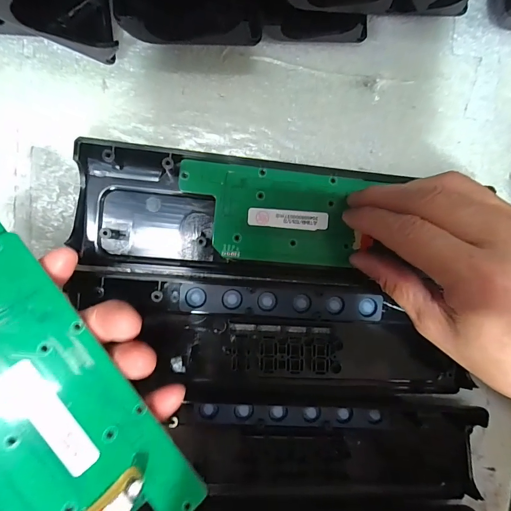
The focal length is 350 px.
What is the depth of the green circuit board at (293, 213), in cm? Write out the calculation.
Edges: (180, 163), (383, 183)
Real span ≈ 12.2 cm
Span in pixels = √((383 - 180)² + (183 - 163)²) = 204 px
Depth = focal length · real span / span in pixels = 350 · 12.2 / 204 = 20.9 cm
